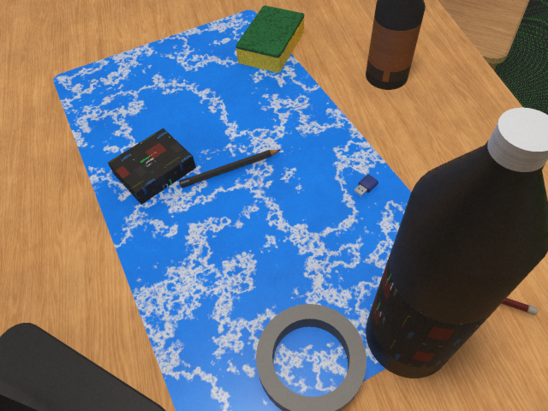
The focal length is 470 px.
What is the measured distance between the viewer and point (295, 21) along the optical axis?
0.745 metres

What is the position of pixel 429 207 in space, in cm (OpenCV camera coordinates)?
(9.5, 0.1, 28.4)

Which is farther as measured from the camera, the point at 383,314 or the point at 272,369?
the point at 272,369

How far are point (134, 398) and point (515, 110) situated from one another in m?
0.415

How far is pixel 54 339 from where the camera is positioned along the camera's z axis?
19.48 inches

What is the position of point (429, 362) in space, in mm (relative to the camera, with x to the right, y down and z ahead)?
(140, 141, 419)

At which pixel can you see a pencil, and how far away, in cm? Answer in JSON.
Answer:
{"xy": [227, 168], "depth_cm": 61.5}

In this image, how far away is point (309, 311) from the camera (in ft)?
1.588

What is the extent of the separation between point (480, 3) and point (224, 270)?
1.313m

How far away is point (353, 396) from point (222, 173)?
1.046ft

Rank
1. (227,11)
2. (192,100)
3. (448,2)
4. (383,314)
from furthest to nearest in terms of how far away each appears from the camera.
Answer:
(448,2) → (227,11) → (192,100) → (383,314)

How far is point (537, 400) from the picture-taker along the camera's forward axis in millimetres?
451

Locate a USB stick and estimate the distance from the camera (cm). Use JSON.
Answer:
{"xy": [366, 185], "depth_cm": 58.9}

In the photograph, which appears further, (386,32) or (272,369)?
(386,32)

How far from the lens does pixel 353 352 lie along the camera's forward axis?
45.9cm

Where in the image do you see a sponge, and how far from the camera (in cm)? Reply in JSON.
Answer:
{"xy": [271, 38], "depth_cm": 72.3}

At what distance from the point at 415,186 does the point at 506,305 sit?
10.70 inches

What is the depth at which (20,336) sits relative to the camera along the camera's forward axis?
49.8 cm

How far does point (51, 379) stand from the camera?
47.1 cm

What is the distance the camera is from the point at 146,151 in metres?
0.614

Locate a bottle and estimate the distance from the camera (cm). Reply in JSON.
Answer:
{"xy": [462, 247], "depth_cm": 27.0}
